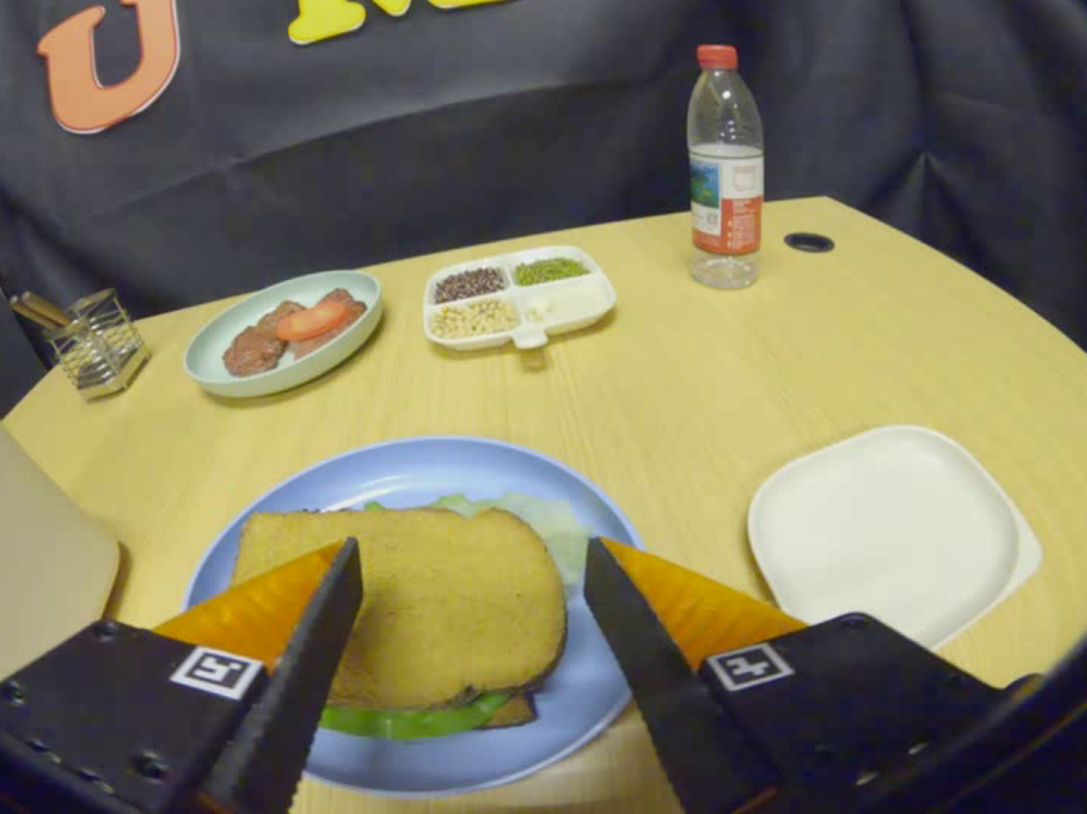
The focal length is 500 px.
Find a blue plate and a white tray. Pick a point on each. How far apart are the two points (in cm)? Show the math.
Blue plate: at (406, 472), depth ~ 24.9 cm
White tray: at (550, 319), depth ~ 38.7 cm
Offset in the image plane ~ 13.4 cm
Depth offset = 38.7 - 24.9 = 13.8 cm
Total distance = sqrt(offset in the image plane**2 + depth offset**2) = sqrt(13.4**2 + 13.8**2) = 19.2 cm
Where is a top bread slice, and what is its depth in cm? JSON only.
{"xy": [461, 620], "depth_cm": 13.8}
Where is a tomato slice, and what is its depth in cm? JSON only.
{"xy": [319, 319], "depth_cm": 44.1}
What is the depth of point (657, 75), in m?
0.608
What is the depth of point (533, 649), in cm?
12.8
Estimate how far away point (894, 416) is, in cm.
22.0
